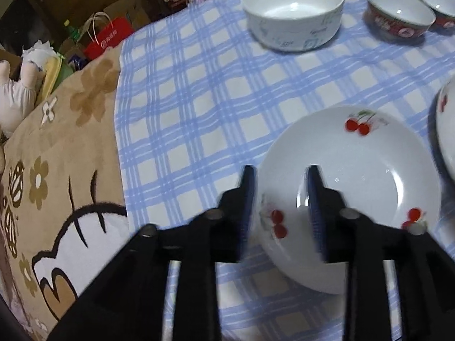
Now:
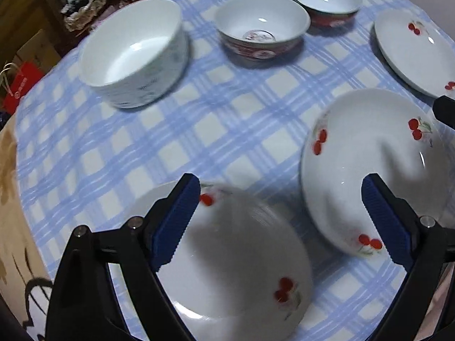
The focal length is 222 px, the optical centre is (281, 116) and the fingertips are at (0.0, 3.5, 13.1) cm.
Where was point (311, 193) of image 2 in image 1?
[441, 136]
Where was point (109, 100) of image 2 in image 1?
[268, 39]
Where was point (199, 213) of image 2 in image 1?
[355, 139]
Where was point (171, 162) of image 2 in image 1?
[328, 98]
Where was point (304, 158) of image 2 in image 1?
[438, 108]
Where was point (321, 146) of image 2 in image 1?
[444, 107]
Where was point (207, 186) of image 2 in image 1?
[370, 115]
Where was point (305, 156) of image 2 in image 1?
[438, 108]
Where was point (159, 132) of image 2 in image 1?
[317, 73]
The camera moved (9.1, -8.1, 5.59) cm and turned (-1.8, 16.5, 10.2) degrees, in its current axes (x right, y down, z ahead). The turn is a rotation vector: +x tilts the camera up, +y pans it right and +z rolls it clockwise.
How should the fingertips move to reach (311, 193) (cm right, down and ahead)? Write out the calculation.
Match in image 1: (441, 136)
Lens distortion: noticeable, but triangulation still works here
Corrected for the turn = (441, 136) rotated by (1.8, -16.5, -10.2) degrees = (359, 107)
Disparity in y = 107 − 193 = -86 px
Pixels from centre = 107 − 116 = -9 px
Depth = (focal length × move down − pixels from centre × move ahead) ÷ disparity = (222 × (-8.1) − (-9) × 5.59) ÷ (-86) = (-1798.2 − (-50.31)) ÷ (-86) = -1747.89 ÷ (-86) = 20.3 cm
Right of the camera ≈ 2.9 cm
Down from the camera ≈ 7.5 cm
From the fingertips = (right, down, depth) − fingertips = (2.9, 7.5, 20.3) − (0.0, 3.5, 13.1) = (2.9, 4.0, 7.2) cm
Between the fingers? no
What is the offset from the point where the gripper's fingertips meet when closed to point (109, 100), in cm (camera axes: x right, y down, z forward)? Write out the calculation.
Match in image 1: (268, 39)
Lens distortion: too large to triangulate
Depth ≈ 19.3 cm
Right of the camera ≈ -19.4 cm
Down from the camera ≈ -1.8 cm
From the fingertips = (right, down, depth) − fingertips = (-19.4, -1.8, 19.3) − (0.0, 3.5, 13.1) = (-19.4, -5.3, 6.2) cm
Between the fingers? no
